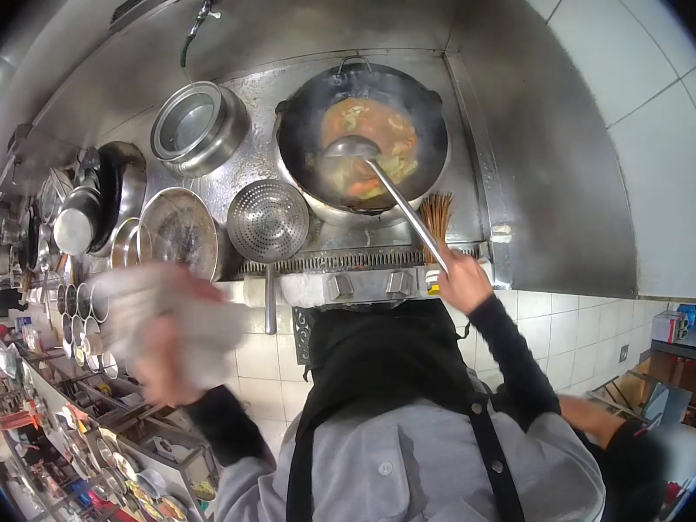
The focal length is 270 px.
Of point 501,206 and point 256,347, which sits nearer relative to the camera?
point 501,206

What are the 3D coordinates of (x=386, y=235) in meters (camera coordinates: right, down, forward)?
(0.129, -0.085, 0.888)

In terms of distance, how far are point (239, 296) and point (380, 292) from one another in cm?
43.6

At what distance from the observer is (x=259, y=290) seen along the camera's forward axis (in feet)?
2.44

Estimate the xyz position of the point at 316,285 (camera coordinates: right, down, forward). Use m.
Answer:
(-0.086, 0.067, 0.736)

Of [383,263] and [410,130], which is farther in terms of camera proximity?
[383,263]

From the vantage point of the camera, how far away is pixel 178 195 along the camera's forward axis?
0.59 meters

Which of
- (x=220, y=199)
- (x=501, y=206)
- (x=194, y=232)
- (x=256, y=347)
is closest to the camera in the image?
(x=194, y=232)

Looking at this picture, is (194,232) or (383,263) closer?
(194,232)

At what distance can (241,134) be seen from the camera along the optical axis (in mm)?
838

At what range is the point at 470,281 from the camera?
0.39 meters

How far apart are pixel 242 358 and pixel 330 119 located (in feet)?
4.93

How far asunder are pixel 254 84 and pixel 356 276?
0.86 metres

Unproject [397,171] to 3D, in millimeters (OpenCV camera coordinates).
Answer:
(134, -243, 692)

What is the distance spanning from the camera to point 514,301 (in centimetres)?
148.4

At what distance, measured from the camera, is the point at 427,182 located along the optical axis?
2.050 ft

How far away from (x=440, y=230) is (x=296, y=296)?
17.31 inches

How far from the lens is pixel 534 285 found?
0.63m

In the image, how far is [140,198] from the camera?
2.835ft

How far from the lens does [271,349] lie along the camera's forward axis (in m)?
1.55

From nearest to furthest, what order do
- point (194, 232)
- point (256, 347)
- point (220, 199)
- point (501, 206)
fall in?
point (194, 232) < point (501, 206) < point (220, 199) < point (256, 347)

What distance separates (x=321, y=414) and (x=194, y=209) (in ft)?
1.93

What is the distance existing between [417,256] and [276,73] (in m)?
0.89
